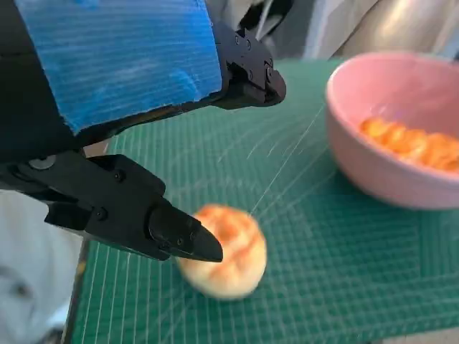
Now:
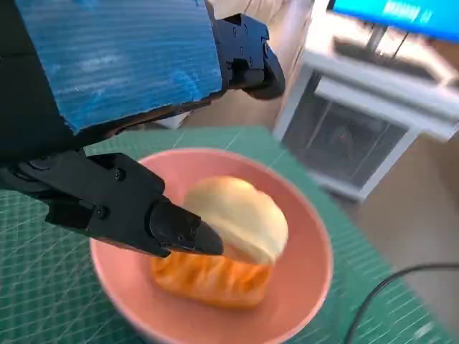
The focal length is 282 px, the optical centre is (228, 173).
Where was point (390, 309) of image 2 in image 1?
out of view
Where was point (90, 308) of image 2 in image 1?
[296, 181]
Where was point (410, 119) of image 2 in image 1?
out of view
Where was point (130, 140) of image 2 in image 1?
[300, 67]
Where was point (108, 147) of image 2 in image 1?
[283, 73]
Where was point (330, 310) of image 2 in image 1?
out of view
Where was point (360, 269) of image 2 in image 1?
out of view
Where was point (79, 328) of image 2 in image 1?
[291, 192]
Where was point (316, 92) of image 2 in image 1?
out of view
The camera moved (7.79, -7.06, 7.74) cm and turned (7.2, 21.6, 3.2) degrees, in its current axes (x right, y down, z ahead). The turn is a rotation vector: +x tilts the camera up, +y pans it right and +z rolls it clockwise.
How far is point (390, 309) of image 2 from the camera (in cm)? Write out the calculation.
In image 1: out of view, so can't triangulate
Depth: about 32.3 cm
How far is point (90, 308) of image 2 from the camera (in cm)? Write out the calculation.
In image 1: (296, 181)
Lens distortion: small
Without the rotation = (296, 181) rotated by (-7.2, -21.6, -3.2) degrees = (190, 216)
Shift in x = 190 - 90 = 100 px
Pixels from centre = 190 - 228 = -38 px
Depth = (focal length * move right - pixels from centre * move ahead) / shift = (282 * 7.79 - (-38) * 7.74) / 100 = (2196.78 - (-294.12)) / 100 = 2490.9 / 100 = 24.9 cm
